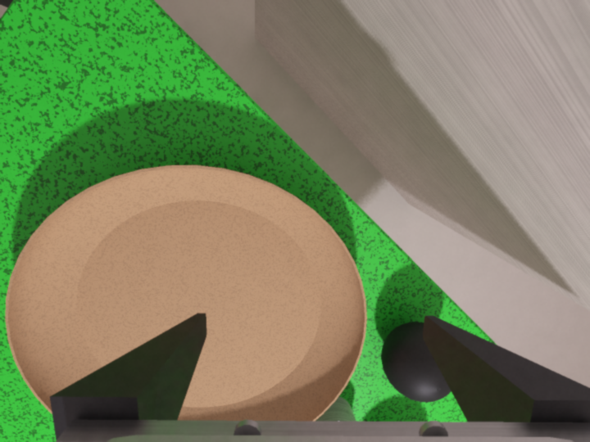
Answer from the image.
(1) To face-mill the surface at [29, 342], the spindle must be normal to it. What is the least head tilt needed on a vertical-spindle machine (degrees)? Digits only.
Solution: 59
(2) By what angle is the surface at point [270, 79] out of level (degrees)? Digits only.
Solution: 0
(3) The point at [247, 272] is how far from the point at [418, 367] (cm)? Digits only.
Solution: 13.6
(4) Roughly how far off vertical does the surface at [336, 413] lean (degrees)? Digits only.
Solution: 1
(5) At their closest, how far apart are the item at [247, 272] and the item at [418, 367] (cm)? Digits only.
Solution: 2.1
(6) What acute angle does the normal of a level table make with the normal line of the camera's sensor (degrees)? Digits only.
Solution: 19
